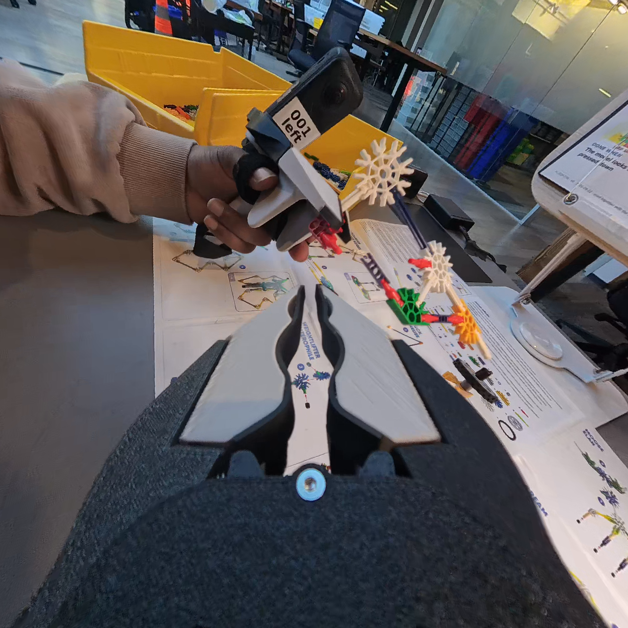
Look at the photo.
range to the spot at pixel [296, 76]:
417.4 centimetres.
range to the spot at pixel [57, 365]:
18.0 centimetres.
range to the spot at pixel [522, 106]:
341.6 centimetres.
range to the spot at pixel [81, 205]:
25.3 centimetres.
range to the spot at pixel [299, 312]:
11.5 centimetres.
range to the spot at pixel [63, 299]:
21.1 centimetres.
